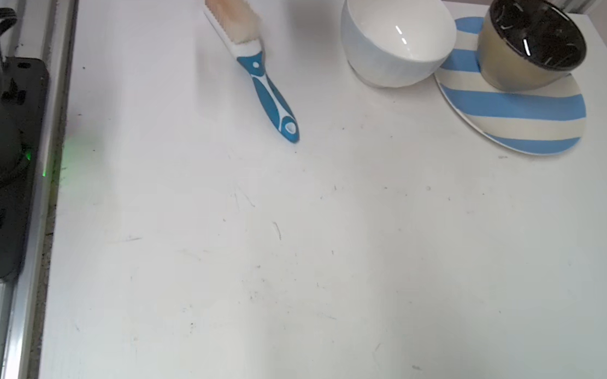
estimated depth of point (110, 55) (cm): 37.1
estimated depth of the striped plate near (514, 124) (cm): 46.8
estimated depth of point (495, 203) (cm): 40.7
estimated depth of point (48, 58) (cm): 35.0
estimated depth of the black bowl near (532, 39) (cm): 49.1
